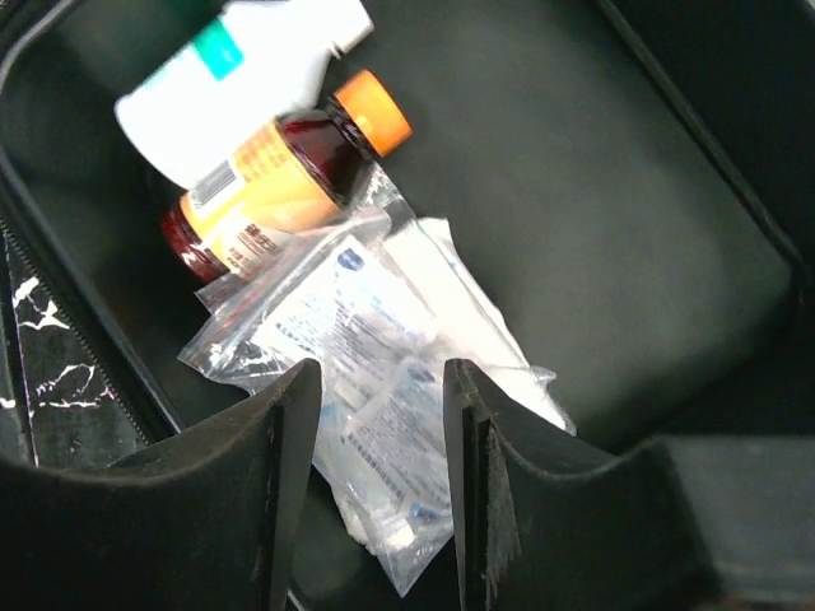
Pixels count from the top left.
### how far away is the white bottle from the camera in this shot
18.0 cm

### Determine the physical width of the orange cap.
1.6 cm

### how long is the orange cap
2.9 cm

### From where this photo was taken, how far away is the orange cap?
18.2 cm

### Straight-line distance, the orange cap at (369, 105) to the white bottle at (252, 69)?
4.4 cm

